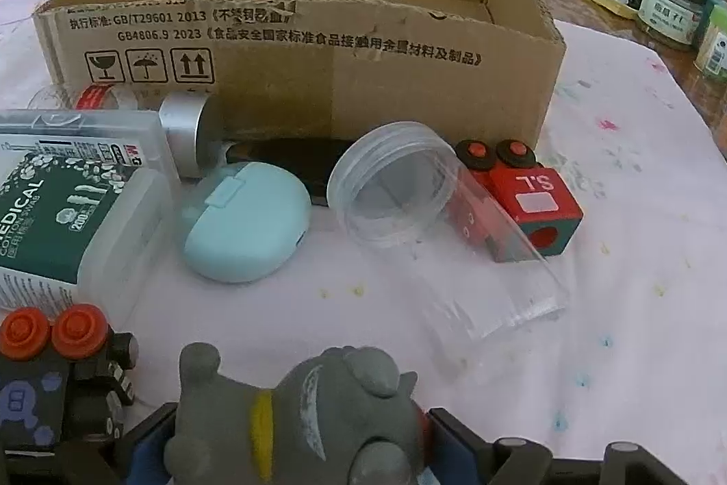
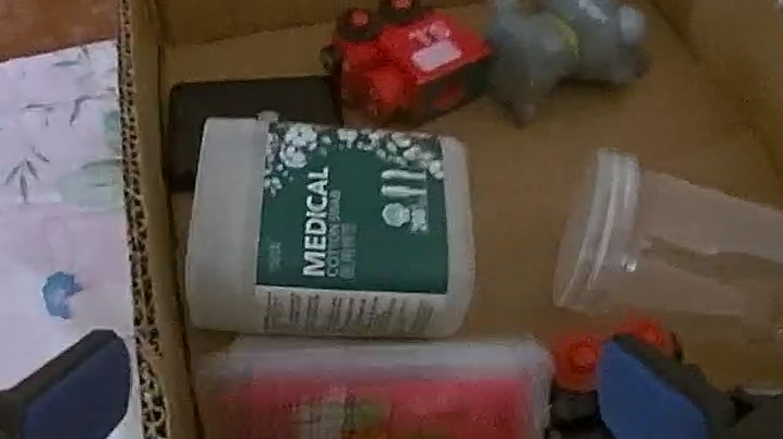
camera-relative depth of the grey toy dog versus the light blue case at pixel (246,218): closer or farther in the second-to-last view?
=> closer
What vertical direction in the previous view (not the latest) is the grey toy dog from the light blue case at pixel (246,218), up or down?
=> down
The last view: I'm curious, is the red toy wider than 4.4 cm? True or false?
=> true
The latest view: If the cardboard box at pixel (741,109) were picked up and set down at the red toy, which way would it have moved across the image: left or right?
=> left
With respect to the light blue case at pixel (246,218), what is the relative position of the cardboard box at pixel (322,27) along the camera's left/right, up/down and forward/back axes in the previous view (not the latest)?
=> right 2.9 cm; up 8.2 cm; forward 0.1 cm
